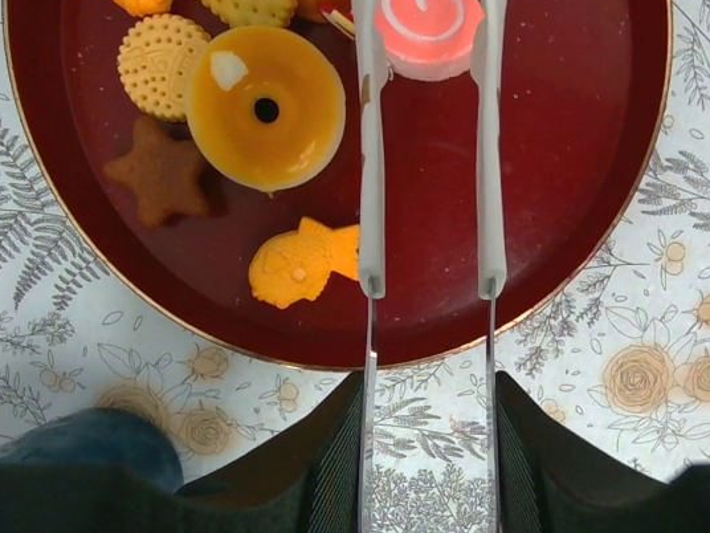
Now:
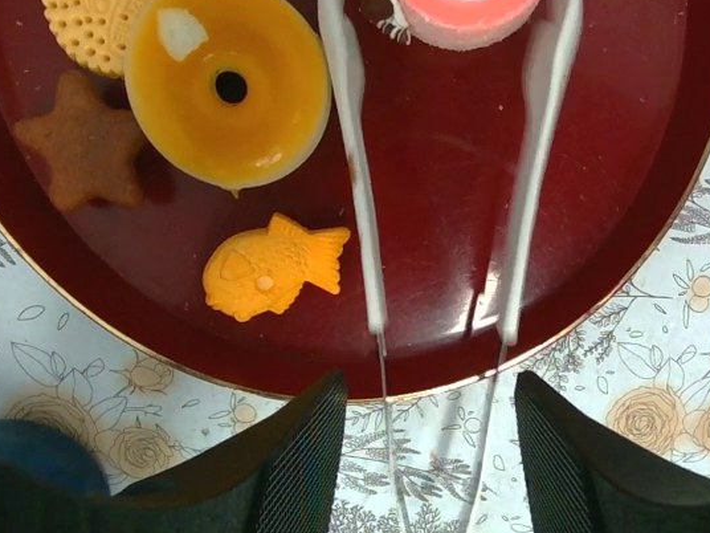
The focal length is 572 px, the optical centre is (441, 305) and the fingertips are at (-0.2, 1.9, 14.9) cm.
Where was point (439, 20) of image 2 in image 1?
[412, 57]
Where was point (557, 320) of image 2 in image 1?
[543, 287]
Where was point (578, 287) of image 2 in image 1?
[561, 258]
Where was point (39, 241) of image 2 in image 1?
[120, 255]
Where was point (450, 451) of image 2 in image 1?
[467, 414]
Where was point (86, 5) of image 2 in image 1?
[151, 68]
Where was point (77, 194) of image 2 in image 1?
[158, 211]
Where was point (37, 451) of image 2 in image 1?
[121, 434]
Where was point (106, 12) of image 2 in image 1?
[166, 71]
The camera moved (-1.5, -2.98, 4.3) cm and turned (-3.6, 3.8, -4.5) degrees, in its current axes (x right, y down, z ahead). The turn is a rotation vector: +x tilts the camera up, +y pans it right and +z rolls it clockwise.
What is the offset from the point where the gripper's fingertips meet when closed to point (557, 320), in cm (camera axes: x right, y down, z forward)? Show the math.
Match in image 1: (543, 287)
Lens distortion: small
Corrected for the turn = (543, 287) rotated by (3.6, -3.8, 4.5) degrees = (507, 258)
Disparity in y = 258 - 320 = -62 px
Pixels from centre = 258 - 305 = -47 px
Depth = (focal length · move down - pixels from centre · move ahead) / disparity = (572 · (-2.98) - (-47) · 4.3) / (-62) = (-1704.56 - (-202.1)) / (-62) = -1502.46 / (-62) = 24.2 cm
Right of the camera = (x - centre x) · depth / focal length = (557 - 441) · 24.2 / 572 = 4.9 cm
Down from the camera = (y - centre y) · depth / focal length = (320 - 305) · 24.2 / 572 = 0.6 cm
Offset = (right, down, depth) - fingertips = (4.9, 0.6, 24.2) - (-0.2, 1.9, 14.9) = (5.1, -1.3, 9.3) cm
Between the fingers? no
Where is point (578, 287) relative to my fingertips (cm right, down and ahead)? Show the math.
Match in image 1: (561, 258)
Lens distortion: small
Corrected for the turn = (561, 258) rotated by (3.6, -3.8, 4.5) degrees = (527, 230)
Disparity in y = 230 - 287 = -57 px
Pixels from centre = 230 - 305 = -75 px
Depth = (focal length · move down - pixels from centre · move ahead) / disparity = (572 · (-2.98) - (-75) · 4.3) / (-57) = (-1704.56 - (-322.5)) / (-57) = -1382.06 / (-57) = 24.2 cm
Right of the camera = (x - centre x) · depth / focal length = (578 - 441) · 24.2 / 572 = 5.8 cm
Down from the camera = (y - centre y) · depth / focal length = (287 - 305) · 24.2 / 572 = -0.8 cm
Offset = (right, down, depth) - fingertips = (5.8, -0.8, 24.2) - (-0.2, 1.9, 14.9) = (6.0, -2.7, 9.3) cm
Between the fingers? no
